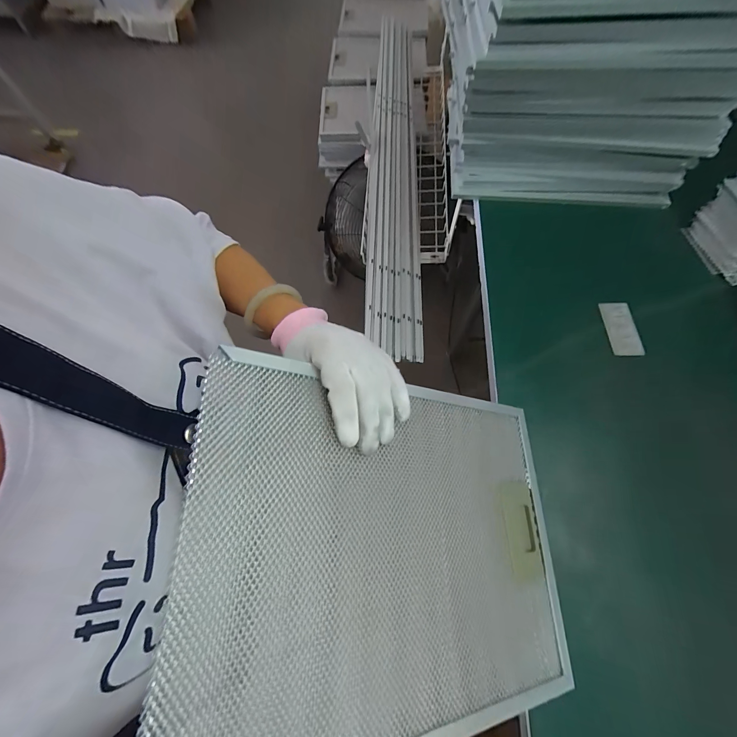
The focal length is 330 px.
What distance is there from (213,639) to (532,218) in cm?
62.2

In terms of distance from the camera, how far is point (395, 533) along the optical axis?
0.29m

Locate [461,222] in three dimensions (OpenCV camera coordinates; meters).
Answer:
(0.315, -0.497, 1.122)

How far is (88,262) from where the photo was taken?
0.627 ft

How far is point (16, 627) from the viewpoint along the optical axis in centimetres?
15.3

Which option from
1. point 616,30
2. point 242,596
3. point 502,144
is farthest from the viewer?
point 502,144

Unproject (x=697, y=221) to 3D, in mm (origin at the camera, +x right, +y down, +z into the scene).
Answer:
(489, -219, 491)

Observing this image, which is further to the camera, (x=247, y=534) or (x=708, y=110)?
(x=708, y=110)

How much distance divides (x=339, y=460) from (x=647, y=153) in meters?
0.58

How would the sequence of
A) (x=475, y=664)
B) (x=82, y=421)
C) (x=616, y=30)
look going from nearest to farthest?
(x=82, y=421), (x=475, y=664), (x=616, y=30)

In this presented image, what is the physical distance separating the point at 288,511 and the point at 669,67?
23.89 inches

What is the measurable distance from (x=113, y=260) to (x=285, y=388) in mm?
135

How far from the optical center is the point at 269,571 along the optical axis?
0.24 m

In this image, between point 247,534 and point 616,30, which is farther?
point 616,30

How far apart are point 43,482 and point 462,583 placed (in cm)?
31.0

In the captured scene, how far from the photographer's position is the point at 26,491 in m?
0.16

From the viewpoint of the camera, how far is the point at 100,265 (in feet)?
0.65

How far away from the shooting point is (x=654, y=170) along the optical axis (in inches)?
18.83

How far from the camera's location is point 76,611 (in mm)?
174

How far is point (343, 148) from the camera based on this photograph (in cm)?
102.1

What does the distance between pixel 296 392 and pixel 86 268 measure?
14.7cm

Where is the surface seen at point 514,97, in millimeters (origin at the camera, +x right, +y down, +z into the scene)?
(178, -331, 403)

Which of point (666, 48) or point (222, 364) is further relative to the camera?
point (666, 48)
